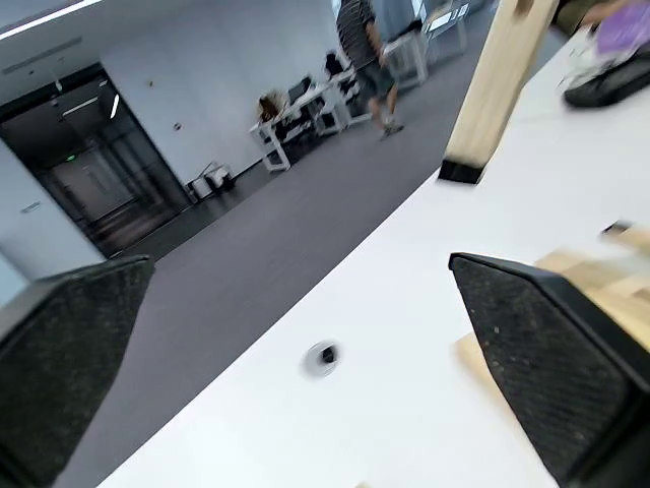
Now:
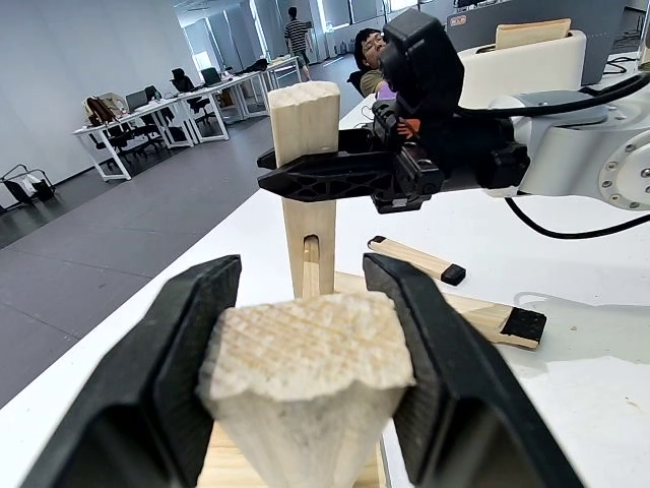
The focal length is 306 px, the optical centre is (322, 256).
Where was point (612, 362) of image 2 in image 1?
out of view
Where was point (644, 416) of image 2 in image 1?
out of view
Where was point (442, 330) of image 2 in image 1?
on the gripper
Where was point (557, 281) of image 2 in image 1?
out of view
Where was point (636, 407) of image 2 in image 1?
out of view
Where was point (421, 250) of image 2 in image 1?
out of view
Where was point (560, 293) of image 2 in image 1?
out of view
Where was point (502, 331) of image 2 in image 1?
out of view
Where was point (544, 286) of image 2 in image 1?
out of view
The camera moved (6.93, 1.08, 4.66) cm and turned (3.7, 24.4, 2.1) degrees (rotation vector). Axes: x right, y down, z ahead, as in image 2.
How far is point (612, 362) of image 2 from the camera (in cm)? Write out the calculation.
Same point in image 1: out of view, so can't triangulate
Estimated depth ≈ 23.5 cm
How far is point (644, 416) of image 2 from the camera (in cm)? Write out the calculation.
Same point in image 1: out of view, so can't triangulate
Estimated depth ≈ 20.2 cm
